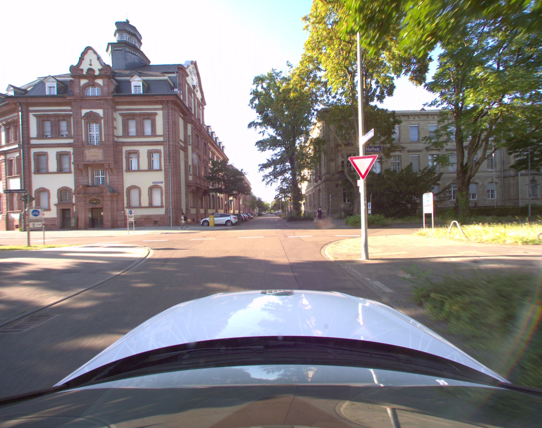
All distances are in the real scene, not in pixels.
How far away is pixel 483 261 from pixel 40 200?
3836 cm

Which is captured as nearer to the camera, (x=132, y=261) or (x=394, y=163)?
(x=132, y=261)

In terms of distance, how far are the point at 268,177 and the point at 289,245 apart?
71.3 ft

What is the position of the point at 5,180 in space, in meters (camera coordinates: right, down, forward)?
(-34.44, -4.07, 25.96)

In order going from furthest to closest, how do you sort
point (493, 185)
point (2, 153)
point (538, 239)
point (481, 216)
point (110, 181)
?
point (493, 185)
point (2, 153)
point (110, 181)
point (481, 216)
point (538, 239)

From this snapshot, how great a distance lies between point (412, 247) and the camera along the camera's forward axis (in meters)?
7.69

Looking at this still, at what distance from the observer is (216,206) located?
42.0m

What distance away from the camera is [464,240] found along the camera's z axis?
8.71 meters

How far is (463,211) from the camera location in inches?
781

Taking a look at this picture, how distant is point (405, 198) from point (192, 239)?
22726 mm

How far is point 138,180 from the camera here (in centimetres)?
2411

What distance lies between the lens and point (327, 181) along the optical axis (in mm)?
31435

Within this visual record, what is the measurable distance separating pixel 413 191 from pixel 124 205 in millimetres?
32493

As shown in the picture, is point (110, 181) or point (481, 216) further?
point (110, 181)

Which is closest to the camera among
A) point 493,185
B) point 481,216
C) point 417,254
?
point 417,254

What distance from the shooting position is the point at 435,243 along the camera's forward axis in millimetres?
8387

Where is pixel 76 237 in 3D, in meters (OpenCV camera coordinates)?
(-16.51, 2.05, 16.87)

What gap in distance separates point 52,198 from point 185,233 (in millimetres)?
20685

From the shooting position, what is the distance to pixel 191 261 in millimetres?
6707

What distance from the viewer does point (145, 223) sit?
24.1 metres

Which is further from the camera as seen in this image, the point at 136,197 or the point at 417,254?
the point at 136,197

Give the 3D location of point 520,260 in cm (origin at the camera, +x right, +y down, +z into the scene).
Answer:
(612, 117, 504)

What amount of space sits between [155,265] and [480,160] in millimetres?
27197
